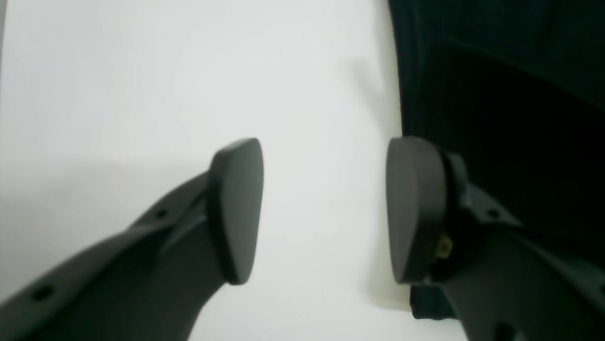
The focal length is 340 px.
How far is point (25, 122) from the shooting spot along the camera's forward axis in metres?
0.29

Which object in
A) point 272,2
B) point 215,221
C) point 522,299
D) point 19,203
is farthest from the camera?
point 19,203

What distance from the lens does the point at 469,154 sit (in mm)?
183

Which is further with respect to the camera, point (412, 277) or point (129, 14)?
point (129, 14)

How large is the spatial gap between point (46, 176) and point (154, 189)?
0.10m

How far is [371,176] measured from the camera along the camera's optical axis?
199 mm

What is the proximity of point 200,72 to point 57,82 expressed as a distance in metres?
0.13

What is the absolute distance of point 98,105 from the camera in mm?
270

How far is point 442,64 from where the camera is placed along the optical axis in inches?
7.51

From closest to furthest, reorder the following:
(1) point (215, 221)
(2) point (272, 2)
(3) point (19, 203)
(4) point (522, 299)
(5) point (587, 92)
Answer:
(4) point (522, 299) → (1) point (215, 221) → (5) point (587, 92) → (2) point (272, 2) → (3) point (19, 203)

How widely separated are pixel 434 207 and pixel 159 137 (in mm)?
218

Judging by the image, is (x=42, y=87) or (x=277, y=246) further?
(x=42, y=87)

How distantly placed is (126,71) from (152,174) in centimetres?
8.1

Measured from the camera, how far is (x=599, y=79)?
0.544ft

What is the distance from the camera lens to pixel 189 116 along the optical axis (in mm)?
243

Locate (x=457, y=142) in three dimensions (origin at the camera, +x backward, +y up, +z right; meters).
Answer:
(-0.185, 0.016, 0.088)

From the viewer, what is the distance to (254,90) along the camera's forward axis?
0.749 ft

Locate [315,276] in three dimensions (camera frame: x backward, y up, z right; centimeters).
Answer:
(-20.5, -6.4, 0.8)

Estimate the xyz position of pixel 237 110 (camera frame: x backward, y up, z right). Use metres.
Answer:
(-0.231, 0.040, -0.042)

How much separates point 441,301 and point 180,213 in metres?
0.15

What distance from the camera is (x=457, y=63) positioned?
18.8 centimetres

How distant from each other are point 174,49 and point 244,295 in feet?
0.58
